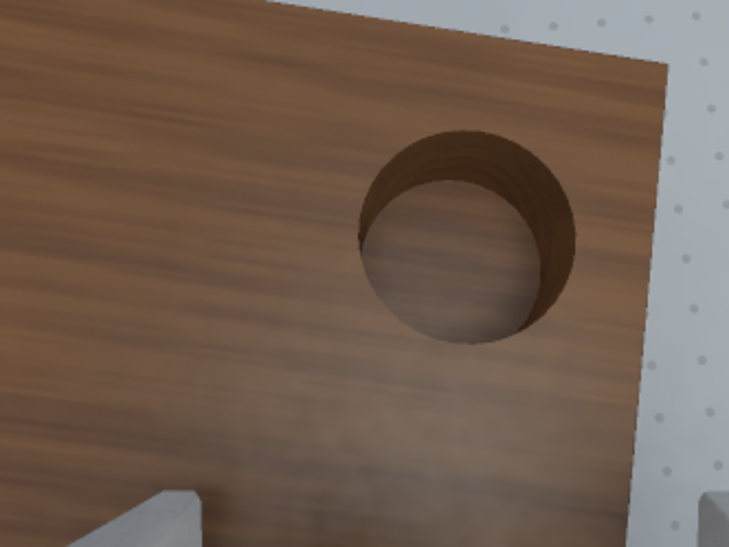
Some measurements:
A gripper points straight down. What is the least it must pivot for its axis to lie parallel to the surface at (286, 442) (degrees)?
around 90°
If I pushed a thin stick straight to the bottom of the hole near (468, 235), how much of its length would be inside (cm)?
around 4 cm
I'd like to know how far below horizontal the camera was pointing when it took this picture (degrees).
around 80°
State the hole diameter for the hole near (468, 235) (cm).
around 5 cm
